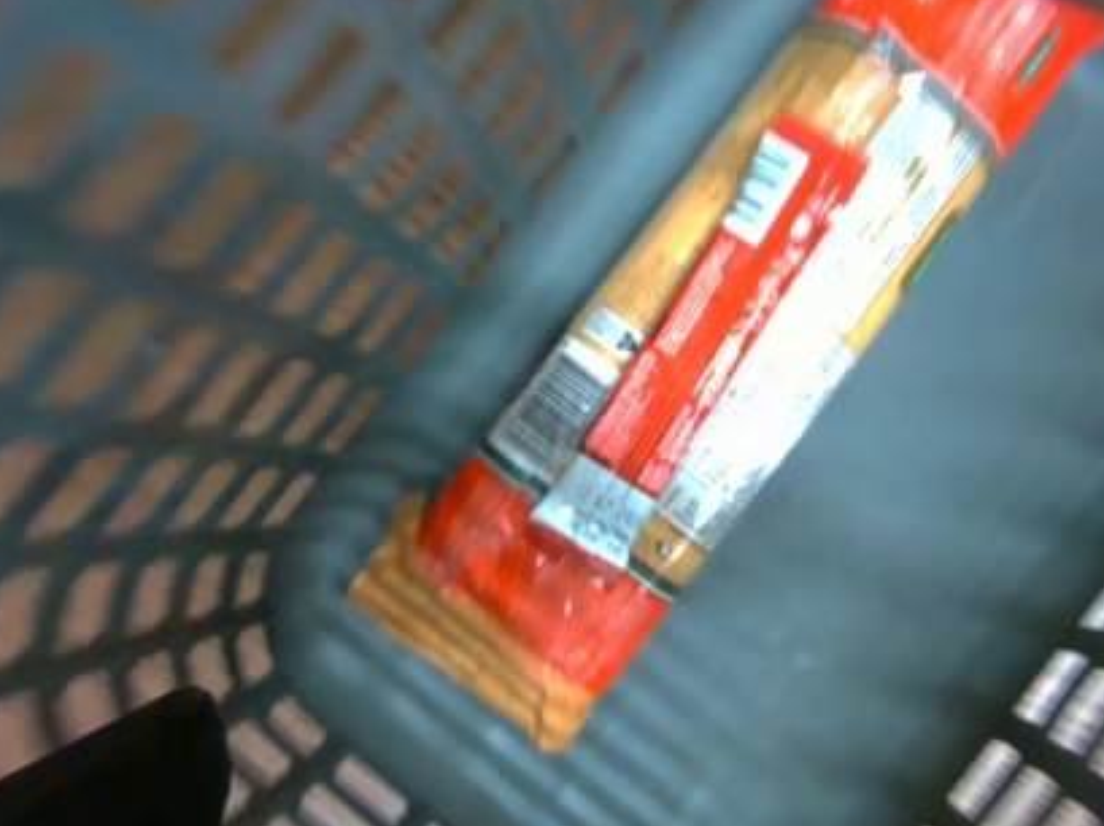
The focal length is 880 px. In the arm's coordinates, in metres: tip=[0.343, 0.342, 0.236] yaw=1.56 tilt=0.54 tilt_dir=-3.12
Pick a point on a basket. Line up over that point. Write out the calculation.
Basket: pixel (230, 179)
Spot straight below the gripper: (682, 581)
Error right in the image ~ -0.095 m
Error up in the image ~ 0.093 m
Image right, in the arm's axes = (cos(yaw), sin(yaw)) = (cos(1.56), sin(1.56)) = (0.011, 1.000)
Image up, in the arm's axes = (-sin(yaw), cos(yaw)) = (-1.000, 0.011)
Move = error right * image right + error up * image up = -0.095 * (0.011, 1.000) + 0.093 * (-1.000, 0.011) = (-0.094, -0.094) m
New position = tip + move = (0.343, 0.342) + (-0.094, -0.094) = (0.249, 0.248) m
Distance to move = sqrt((-0.094)**2 + (-0.094)**2) = 0.133 m
Lined up before moving (within 0.02 m)? 0.133 >= 0.02, so no
